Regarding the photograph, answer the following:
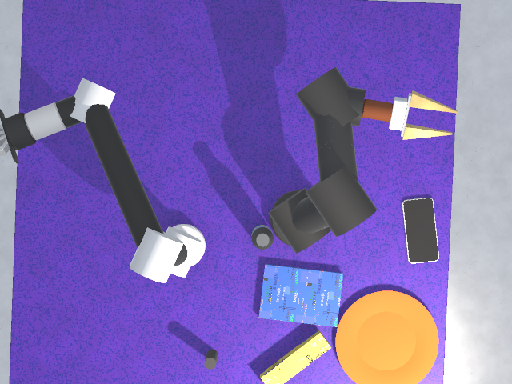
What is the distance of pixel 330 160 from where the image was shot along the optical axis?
162.3cm

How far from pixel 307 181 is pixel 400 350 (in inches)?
18.92

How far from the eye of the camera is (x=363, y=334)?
191.9cm

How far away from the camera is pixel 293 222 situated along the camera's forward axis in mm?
1768

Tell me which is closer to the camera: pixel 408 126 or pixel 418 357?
pixel 408 126

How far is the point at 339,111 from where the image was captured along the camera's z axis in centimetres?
163.4

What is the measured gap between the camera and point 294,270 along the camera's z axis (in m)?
1.901

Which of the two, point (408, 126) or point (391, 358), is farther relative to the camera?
point (391, 358)

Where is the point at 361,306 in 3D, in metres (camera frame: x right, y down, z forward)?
(0.260, 0.282, 1.909)

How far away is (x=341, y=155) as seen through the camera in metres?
1.621

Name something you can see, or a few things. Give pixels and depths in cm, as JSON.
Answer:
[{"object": "bottle", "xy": [262, 237], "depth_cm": 176.4}, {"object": "box", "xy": [296, 360], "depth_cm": 188.6}]

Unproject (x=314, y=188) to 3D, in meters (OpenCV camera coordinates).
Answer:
(0.120, -0.007, 1.604)

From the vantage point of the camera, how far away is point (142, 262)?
1533 mm

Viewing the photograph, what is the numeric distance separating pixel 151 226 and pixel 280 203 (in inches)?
16.48

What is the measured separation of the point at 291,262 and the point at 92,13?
789mm

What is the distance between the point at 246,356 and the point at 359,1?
36.39 inches

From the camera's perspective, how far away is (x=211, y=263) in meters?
1.920
